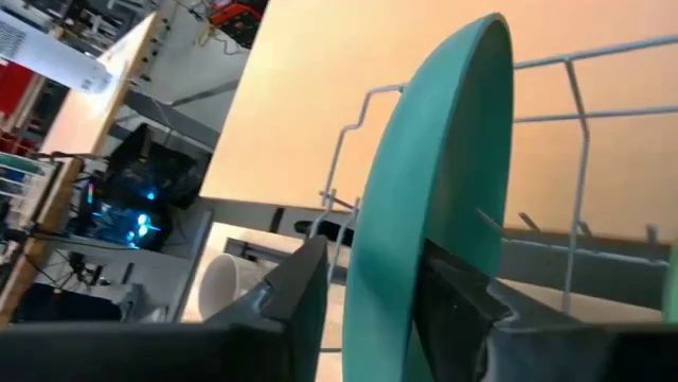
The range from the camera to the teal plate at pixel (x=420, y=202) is 0.091 meters.
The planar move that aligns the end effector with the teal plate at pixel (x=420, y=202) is 0.011 meters right and 0.021 meters up.
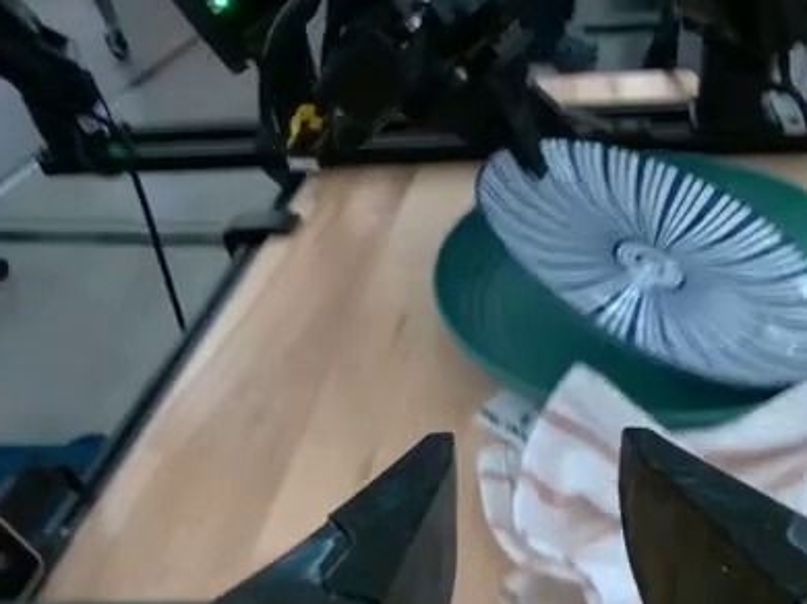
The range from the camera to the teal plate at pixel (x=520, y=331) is 0.373 meters.
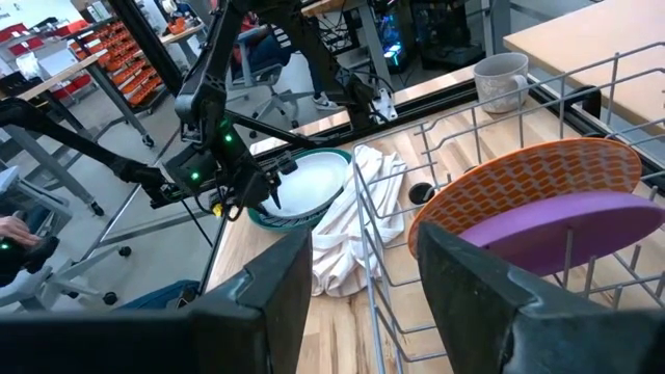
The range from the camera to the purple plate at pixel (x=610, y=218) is 0.235 meters.
